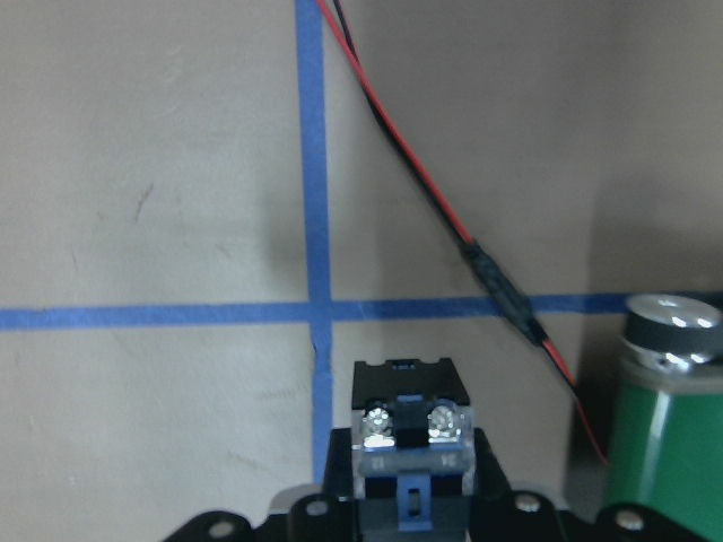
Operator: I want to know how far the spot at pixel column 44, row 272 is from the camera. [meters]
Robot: 0.218 m
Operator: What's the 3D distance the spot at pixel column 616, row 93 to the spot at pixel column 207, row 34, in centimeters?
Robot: 16.4 cm
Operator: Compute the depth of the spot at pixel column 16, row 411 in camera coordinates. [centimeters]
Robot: 23.4 cm
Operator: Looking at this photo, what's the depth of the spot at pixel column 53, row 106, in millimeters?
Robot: 200 mm
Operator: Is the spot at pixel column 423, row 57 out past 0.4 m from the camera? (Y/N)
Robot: N
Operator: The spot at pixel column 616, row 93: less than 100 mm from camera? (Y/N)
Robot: N
